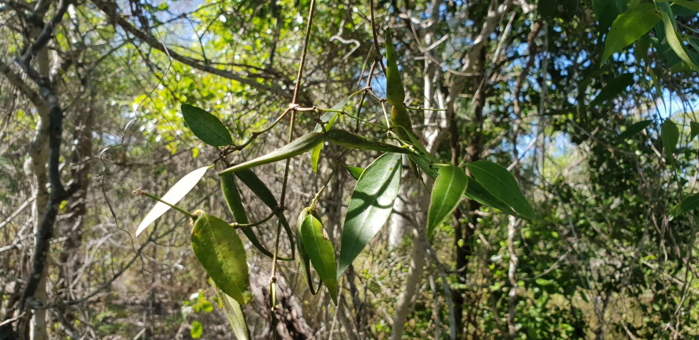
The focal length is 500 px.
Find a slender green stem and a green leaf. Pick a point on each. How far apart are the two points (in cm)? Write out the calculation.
Slender green stem: pixel (164, 202), depth ≈ 26.3 cm
Green leaf: pixel (370, 205), depth ≈ 28.7 cm
Gap across the image ≈ 10.9 cm
Depth gap = 28.7 − 26.3 = 2.4 cm
Straight-line distance = √(gap across the image² + depth gap²) = √(10.9² + 2.4²) = 11.2 cm
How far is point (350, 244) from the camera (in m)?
0.281
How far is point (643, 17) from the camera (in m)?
0.365
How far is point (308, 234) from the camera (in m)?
0.294
